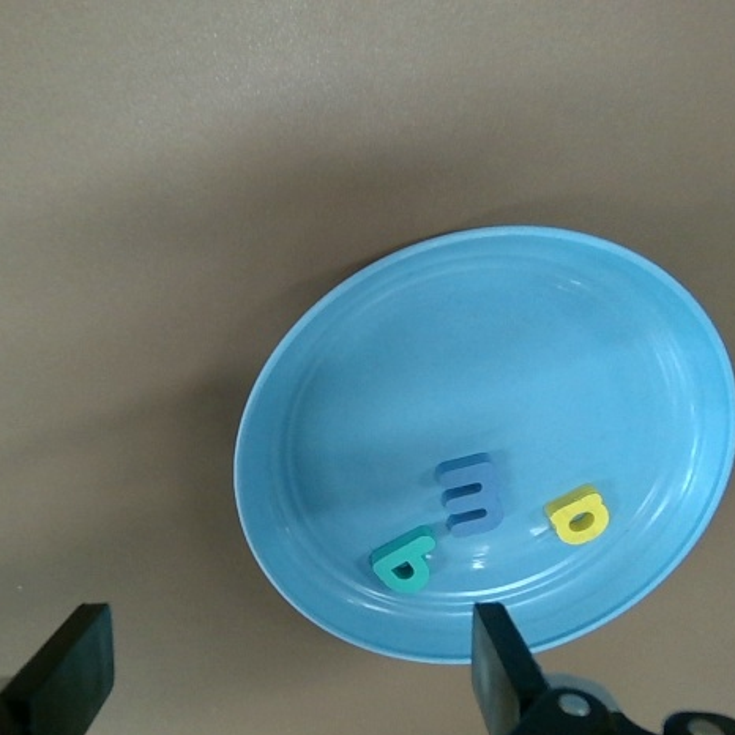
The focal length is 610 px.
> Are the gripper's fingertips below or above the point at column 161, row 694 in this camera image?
The gripper's fingertips appear above the point at column 161, row 694 in the camera image.
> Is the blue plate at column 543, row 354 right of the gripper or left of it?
Right!
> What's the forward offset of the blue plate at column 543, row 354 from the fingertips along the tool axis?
8.3 centimetres ahead.
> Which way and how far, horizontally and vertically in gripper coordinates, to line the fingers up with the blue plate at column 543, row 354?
The gripper should go 9.3 centimetres right and 6.8 centimetres up.
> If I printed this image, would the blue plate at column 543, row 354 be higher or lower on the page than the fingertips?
In the image, the blue plate at column 543, row 354 appears higher than the fingertips.
